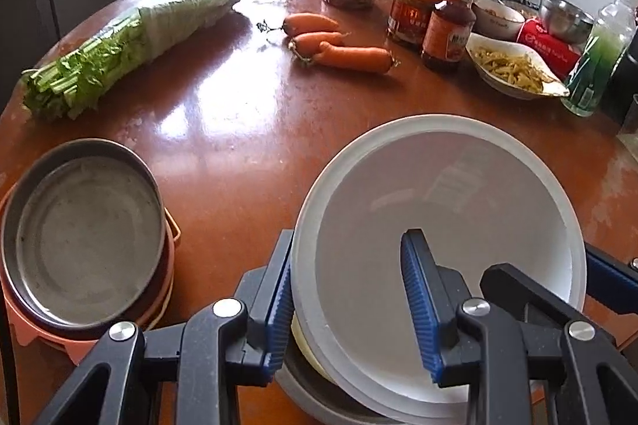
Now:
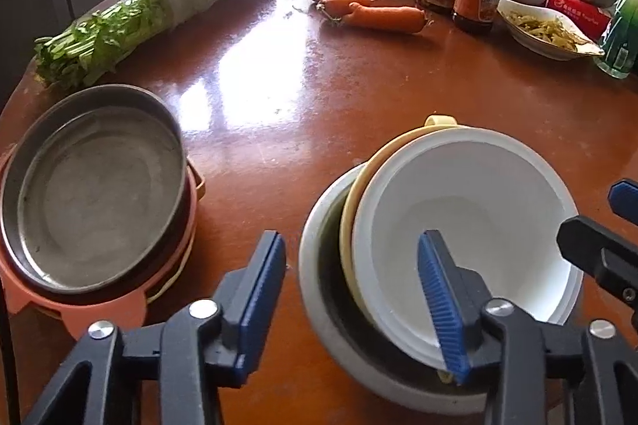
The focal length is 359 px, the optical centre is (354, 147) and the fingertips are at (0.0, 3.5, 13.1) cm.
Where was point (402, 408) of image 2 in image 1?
out of view
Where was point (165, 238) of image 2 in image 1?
[150, 287]
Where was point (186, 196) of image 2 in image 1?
[165, 250]
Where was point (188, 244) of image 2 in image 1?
[168, 292]
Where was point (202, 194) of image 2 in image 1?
[178, 243]
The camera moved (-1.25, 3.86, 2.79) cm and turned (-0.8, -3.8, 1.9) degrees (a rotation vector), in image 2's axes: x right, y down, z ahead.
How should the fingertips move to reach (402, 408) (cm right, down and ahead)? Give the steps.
Match in image 1: out of view, so can't triangulate
Estimated depth ≈ 14.1 cm
Right of the camera ≈ 2.4 cm
Down from the camera ≈ 12.9 cm
Offset = (right, down, depth) - fingertips = (2.4, 12.9, 14.1) - (0.0, 3.5, 13.1) = (2.4, 9.4, 1.0) cm
Between the fingers? no
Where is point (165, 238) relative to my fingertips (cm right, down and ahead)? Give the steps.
Match in image 1: (150, 287)
Lens distortion: too large to triangulate
Estimated depth ≈ 15.3 cm
Right of the camera ≈ -9.2 cm
Down from the camera ≈ 4.4 cm
Offset = (right, down, depth) - fingertips = (-9.2, 4.4, 15.3) - (0.0, 3.5, 13.1) = (-9.2, 0.9, 2.2) cm
Between the fingers? no
